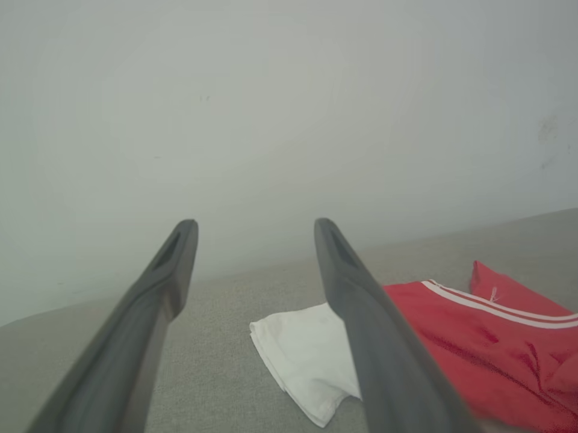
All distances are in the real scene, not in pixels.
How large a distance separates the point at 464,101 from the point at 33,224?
2.893ft

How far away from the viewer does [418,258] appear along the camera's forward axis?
43.5 cm

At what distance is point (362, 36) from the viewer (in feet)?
1.681

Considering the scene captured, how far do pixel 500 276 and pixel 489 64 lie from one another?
18.50 inches

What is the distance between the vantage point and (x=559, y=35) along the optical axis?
0.584m

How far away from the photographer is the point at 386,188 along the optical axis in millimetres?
639

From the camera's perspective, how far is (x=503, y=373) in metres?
0.224

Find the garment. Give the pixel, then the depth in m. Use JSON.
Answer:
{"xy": [521, 355], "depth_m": 0.223}

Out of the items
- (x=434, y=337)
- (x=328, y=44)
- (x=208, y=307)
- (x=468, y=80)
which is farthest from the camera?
(x=468, y=80)

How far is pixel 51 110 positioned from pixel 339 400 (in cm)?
59.0

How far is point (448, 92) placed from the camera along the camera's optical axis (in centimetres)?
58.4

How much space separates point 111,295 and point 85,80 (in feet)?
1.421

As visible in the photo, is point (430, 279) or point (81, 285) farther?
point (81, 285)

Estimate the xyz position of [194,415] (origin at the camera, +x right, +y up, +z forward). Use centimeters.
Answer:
(-8.0, -16.9, 24.5)

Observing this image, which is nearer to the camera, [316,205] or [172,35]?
[172,35]

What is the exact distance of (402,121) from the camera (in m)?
0.588

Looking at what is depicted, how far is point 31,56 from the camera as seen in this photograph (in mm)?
416

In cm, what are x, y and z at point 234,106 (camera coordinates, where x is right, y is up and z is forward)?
(-9.7, 19.8, 51.3)
